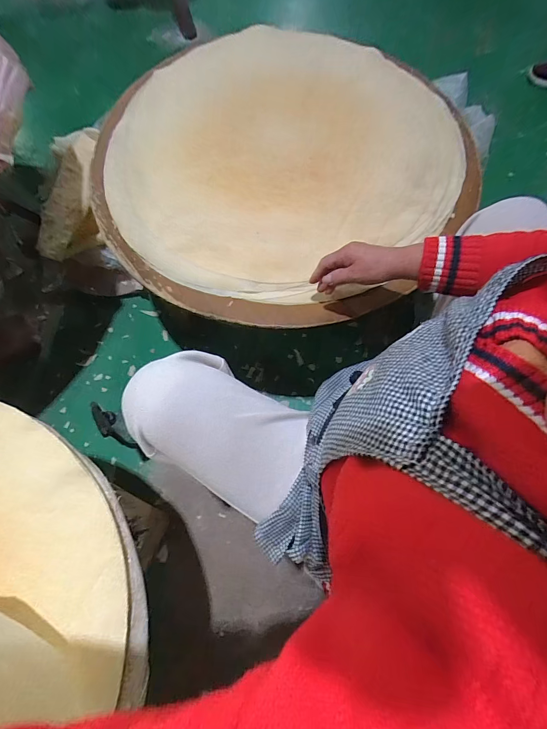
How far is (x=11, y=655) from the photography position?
32.3cm

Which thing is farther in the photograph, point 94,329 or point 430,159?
point 94,329

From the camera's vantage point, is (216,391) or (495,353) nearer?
(495,353)

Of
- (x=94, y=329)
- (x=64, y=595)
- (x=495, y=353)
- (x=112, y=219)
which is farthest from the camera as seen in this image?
(x=94, y=329)

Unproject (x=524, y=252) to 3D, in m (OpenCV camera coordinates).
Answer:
(0.291, -0.130, 0.384)

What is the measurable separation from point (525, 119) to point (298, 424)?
1.331m

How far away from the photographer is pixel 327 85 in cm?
65.8

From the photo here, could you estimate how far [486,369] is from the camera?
7.91 inches

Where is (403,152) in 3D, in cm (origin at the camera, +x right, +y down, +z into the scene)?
(23.3, -38.1, 59.4)

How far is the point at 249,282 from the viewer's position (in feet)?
1.841

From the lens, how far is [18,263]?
3.173 ft

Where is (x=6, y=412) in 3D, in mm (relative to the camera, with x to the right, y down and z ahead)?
(-374, 68, 462)

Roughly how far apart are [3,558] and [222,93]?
84.2 centimetres

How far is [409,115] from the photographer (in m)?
0.667

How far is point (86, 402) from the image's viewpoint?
2.741 ft

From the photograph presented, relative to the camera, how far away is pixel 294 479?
16.32 inches

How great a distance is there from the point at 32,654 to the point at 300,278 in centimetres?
57.5

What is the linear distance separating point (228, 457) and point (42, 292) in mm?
871

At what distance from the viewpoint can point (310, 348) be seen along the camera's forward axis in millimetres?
884

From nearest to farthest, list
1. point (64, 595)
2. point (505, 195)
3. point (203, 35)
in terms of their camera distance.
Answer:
point (64, 595), point (505, 195), point (203, 35)

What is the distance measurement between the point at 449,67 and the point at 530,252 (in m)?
1.110

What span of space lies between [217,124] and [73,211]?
0.373m

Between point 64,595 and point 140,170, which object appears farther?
point 140,170
